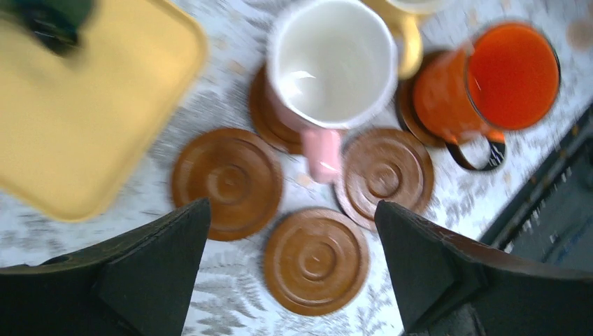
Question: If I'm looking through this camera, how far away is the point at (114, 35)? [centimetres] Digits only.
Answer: 27.8

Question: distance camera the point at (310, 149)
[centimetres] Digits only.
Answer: 20.8

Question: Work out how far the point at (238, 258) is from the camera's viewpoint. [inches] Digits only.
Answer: 11.8

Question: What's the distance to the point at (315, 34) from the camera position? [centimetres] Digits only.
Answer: 19.9

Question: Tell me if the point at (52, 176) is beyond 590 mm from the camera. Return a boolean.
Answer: false

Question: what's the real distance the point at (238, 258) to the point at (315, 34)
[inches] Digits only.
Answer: 8.5

